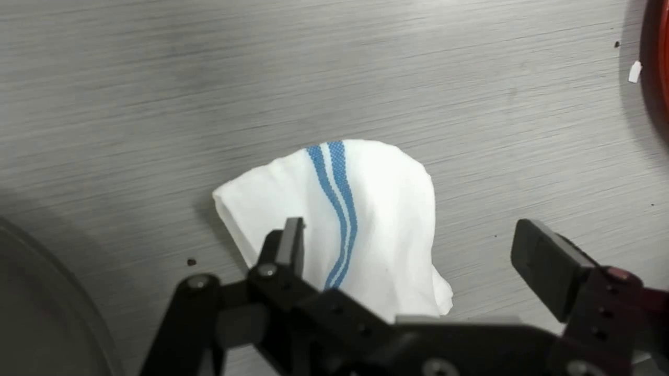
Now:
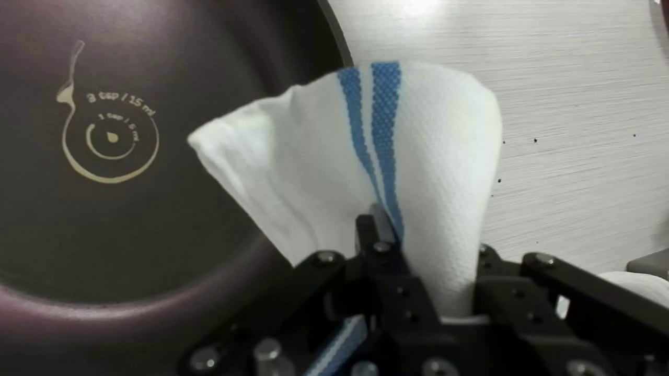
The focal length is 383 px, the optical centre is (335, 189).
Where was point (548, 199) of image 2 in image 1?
hidden
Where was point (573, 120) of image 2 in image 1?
[475, 251]
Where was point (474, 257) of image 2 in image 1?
on the gripper
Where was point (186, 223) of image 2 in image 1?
out of view
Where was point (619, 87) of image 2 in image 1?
[545, 202]
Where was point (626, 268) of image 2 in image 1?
out of view
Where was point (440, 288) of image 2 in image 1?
on the gripper
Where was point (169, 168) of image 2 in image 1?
out of view
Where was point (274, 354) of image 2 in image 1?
on the gripper
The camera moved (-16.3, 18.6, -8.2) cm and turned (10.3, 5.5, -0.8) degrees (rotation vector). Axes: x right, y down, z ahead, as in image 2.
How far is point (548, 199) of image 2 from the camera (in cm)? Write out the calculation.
Match in image 1: hidden, so can't triangulate
Estimated depth ~ 39.9 cm
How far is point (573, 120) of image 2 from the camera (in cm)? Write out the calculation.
Match in image 1: (475, 251)
Lens distortion: small
Corrected for the turn = (475, 251) rotated by (-10.3, -5.5, 0.8) degrees = (439, 323)
Disparity in y = 323 - 120 = 203 px
Pixels from centre = 323 - 189 = 134 px
Depth = (focal length * move down - pixels from centre * move ahead) / disparity = (383 * 18.6 - 134 * (-8.2)) / 203 = (7123.8 - (-1098.8)) / 203 = 8222.6 / 203 = 40.5 cm
